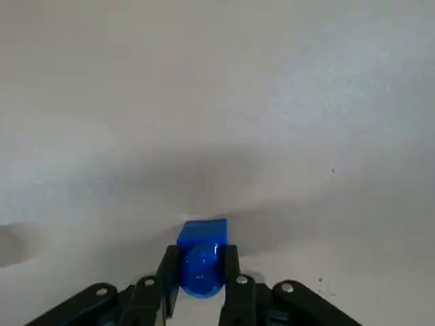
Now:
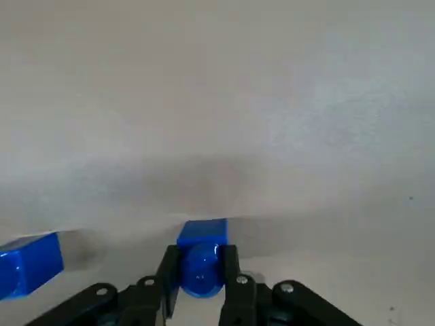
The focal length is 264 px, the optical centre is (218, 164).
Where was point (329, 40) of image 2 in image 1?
[239, 16]
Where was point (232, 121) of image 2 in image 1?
[150, 107]
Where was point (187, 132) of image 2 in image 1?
[107, 121]
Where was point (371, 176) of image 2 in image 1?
[291, 152]
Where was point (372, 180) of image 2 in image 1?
[292, 156]
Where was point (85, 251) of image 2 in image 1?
[20, 246]
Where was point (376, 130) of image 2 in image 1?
[293, 105]
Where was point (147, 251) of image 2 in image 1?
[80, 242]
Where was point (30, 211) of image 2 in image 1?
out of view
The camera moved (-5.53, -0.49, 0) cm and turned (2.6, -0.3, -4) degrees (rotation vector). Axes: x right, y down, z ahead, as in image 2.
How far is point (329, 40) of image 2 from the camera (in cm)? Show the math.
In image 1: (239, 16)
Lens distortion: small
With the camera's turn undone = (239, 16) rotated by (-2.6, 0.3, 4) degrees = (250, 33)
Disparity in x = 250 - 329 = -79 px
Pixels from centre = 250 - 218 = 32 px
Depth = (focal length * move right - pixels from centre * move ahead) / disparity = (264 * (-5.53) - 32 * 0) / (-79) = (-1459.92 - 0) / (-79) = -1459.92 / (-79) = 18.5 cm
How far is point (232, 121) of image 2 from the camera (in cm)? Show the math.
In image 1: (150, 107)
Lens distortion: small
With the camera's turn undone = (150, 107) rotated by (-2.6, 0.3, 4) degrees = (156, 115)
Disparity in x = 156 - 232 = -76 px
Pixels from centre = 156 - 218 = -62 px
Depth = (focal length * move right - pixels from centre * move ahead) / disparity = (264 * (-5.53) - (-62) * 0) / (-76) = (-1459.92 - 0) / (-76) = -1459.92 / (-76) = 19.2 cm
